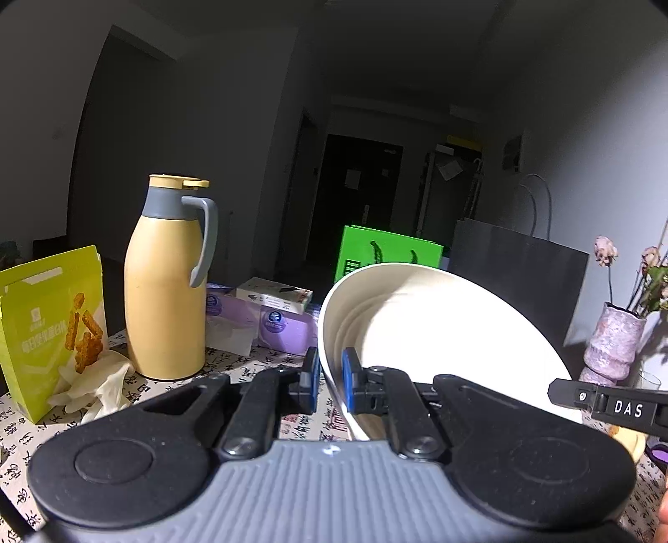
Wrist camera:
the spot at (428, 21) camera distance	183.9 centimeters.
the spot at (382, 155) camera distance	421.1 centimeters.
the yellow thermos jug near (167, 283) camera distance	39.8 centimeters.
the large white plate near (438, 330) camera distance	22.4 centimeters.
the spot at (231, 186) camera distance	263.5 centimeters.
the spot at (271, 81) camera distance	242.1 centimeters.
